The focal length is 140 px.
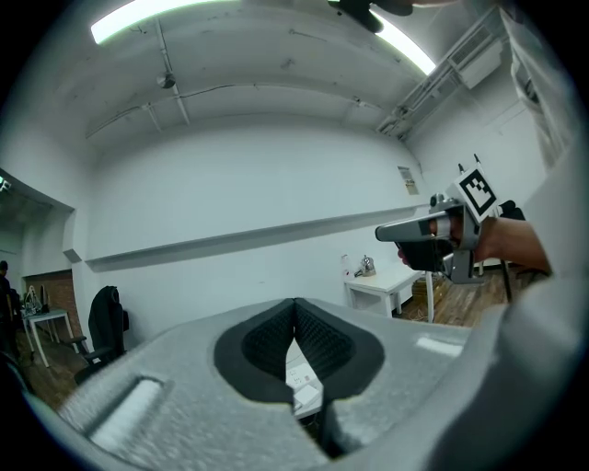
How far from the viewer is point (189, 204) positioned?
1.160 meters

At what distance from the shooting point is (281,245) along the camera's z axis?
1423 mm

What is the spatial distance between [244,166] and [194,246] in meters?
0.985

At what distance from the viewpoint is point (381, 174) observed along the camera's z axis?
6.012 feet

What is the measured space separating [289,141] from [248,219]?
114.0 centimetres

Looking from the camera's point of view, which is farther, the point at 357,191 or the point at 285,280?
the point at 357,191

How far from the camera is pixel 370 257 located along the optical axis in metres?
1.613

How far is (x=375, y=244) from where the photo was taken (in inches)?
66.22

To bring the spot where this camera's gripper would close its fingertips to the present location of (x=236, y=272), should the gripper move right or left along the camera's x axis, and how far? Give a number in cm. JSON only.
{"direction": "left", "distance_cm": 57.7}

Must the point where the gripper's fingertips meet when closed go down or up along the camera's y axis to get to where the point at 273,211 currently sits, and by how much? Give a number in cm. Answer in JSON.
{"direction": "up", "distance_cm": 26.9}

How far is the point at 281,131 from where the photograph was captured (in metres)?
1.584

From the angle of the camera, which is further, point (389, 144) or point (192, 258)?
point (389, 144)

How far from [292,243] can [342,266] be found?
25.07 inches

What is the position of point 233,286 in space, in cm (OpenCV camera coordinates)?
(-58.9, 51.5, 122.7)

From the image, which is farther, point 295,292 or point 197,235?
point 295,292

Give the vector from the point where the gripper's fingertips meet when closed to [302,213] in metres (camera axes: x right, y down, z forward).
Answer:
(0.071, -0.250, 1.277)

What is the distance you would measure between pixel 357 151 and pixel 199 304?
2793mm

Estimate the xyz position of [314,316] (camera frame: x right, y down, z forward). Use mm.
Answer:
(13, 56, 84)

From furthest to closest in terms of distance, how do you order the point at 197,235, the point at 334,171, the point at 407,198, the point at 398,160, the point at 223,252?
1. the point at 398,160
2. the point at 407,198
3. the point at 334,171
4. the point at 223,252
5. the point at 197,235

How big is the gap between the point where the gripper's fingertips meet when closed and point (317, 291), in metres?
1.408

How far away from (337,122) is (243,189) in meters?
1.968

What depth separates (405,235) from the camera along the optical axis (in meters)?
0.164

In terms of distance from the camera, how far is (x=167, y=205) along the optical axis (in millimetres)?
1105

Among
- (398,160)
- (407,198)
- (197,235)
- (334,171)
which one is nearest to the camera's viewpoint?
(197,235)

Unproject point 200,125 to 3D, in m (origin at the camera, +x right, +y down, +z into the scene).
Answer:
(-1.258, -1.442, 1.359)

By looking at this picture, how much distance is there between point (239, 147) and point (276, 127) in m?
0.608

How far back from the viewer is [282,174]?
1.436 meters
